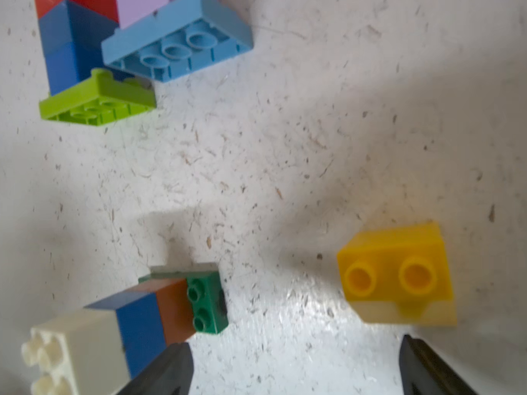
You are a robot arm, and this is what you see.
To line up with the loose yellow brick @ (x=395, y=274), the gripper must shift right.
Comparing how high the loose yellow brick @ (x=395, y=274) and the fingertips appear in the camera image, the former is higher.
